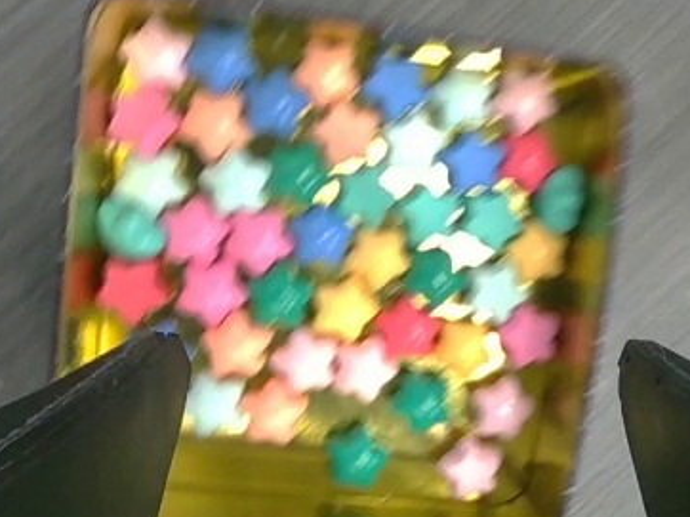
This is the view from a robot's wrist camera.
In this picture, how far from the camera is point (27, 319), in inches? Round it. Answer in JSON. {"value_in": 11}
How far is point (155, 296) from me, looking through this camera, in inches? Round it. Answer in JSON. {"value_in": 10}
I want to know how far point (305, 124) is from point (202, 290). Use inches. Round it. Answer in JSON. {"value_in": 3}
Along the viewing direction, how far away is point (305, 124), in inches? Round it. Answer in JSON. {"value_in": 10}
In this photo, does point (284, 420) lie less than 4.7 inches from the point the shot was taken from? Answer in JSON. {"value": false}
Next: point (628, 514) or point (589, 191), which is closer to the camera? Answer in JSON. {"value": "point (589, 191)"}
